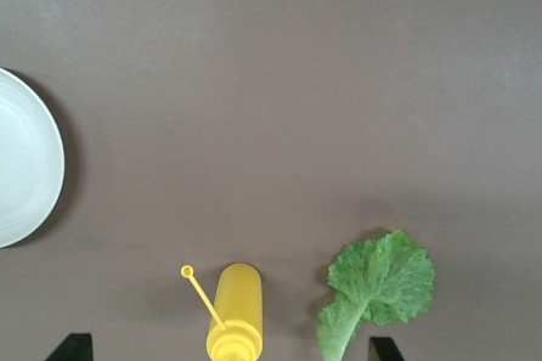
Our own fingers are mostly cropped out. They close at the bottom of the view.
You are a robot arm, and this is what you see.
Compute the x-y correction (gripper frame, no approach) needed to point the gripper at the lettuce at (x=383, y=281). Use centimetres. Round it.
right by 14 cm; down by 9 cm
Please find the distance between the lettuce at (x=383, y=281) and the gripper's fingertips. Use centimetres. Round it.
38 cm
